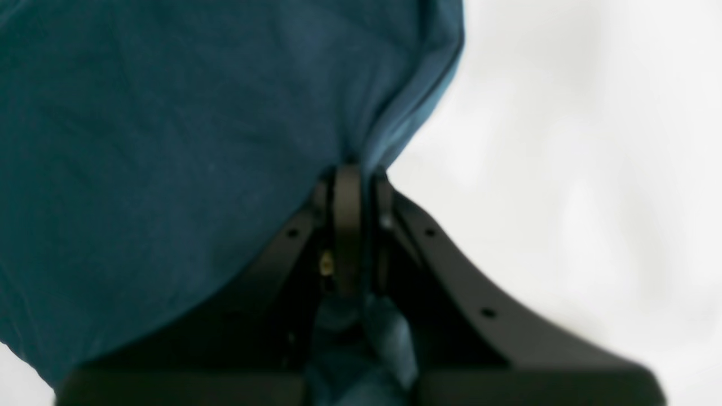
point (698, 40) observed depth: 140 millimeters
point (600, 51) distance to camera: 150 millimeters
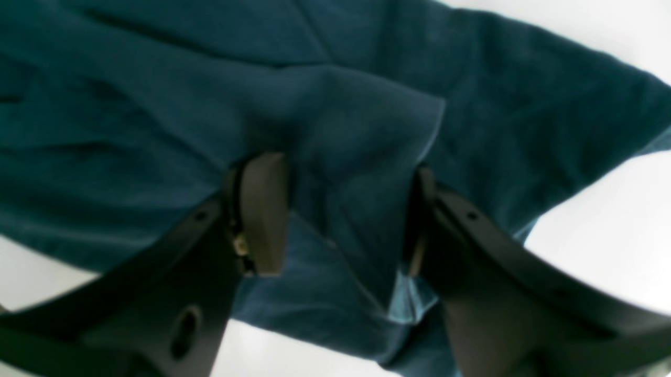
point (125, 153) observed depth: 132 millimeters
point (77, 98) distance to camera: 126 millimeters
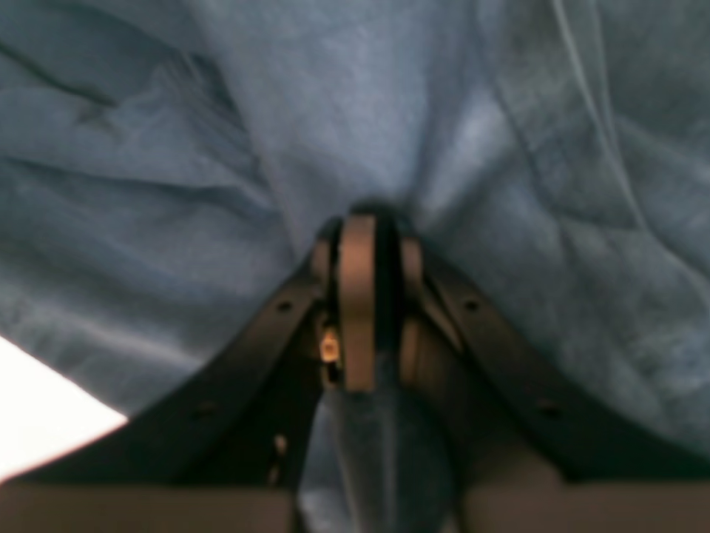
point (493, 286) observed depth: 112 millimeters
point (366, 153) distance to camera: 111 millimeters
